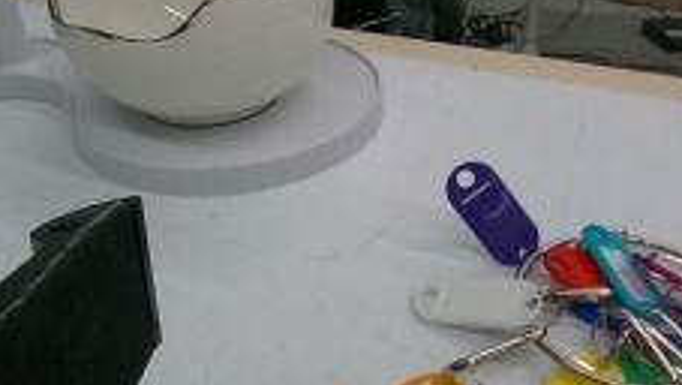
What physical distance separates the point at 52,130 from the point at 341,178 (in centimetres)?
16.3

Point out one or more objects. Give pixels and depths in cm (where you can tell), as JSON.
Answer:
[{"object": "tagged key ring", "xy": [614, 332]}, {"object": "white stand", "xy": [208, 142], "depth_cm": 31.9}]

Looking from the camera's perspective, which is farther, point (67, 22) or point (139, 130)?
point (139, 130)

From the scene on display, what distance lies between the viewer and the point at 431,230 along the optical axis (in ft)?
0.919

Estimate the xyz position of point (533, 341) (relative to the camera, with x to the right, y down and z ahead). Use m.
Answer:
(0.066, 0.051, 0.218)

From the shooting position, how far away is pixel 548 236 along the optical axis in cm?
27.3

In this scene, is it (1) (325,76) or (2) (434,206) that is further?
(1) (325,76)

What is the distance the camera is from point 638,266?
0.237m

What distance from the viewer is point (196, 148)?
31.5 cm

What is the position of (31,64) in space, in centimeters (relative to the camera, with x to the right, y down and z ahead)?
(-18.1, -7.5, 39.9)

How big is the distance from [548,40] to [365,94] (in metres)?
1.905

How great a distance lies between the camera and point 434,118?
0.360m

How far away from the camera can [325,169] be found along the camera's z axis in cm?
32.1

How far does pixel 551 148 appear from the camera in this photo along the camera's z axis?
13.00 inches

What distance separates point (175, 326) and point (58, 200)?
107mm

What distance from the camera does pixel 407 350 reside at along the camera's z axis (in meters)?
0.226

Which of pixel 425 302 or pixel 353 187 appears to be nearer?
pixel 425 302

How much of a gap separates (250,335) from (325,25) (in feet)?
0.528
